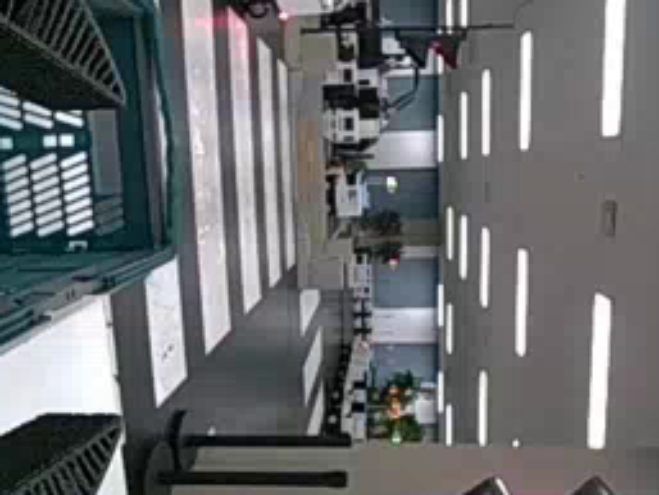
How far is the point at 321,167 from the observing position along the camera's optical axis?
7.602 m

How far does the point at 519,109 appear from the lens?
6508mm

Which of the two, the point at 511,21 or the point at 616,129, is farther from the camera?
the point at 511,21

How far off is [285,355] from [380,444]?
9.400 feet

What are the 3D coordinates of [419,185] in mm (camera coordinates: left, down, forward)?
(-2093, -1431, 13032)

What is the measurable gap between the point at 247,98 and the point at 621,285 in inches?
121.20

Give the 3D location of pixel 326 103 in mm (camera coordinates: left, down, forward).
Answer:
(40, -2305, 8996)

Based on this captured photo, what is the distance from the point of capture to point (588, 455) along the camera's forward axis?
9.669ft

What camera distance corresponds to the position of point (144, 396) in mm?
2451

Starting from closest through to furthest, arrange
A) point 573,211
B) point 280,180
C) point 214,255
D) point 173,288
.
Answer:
point 173,288 → point 214,255 → point 573,211 → point 280,180

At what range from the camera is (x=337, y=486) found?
2.375 m

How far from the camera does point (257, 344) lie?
4.597m

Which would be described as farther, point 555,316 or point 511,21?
point 511,21

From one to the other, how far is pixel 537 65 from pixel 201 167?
4.037 metres

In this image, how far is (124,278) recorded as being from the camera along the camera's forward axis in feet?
1.199

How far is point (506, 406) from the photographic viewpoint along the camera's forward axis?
7.146 meters

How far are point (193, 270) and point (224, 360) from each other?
2.686 feet
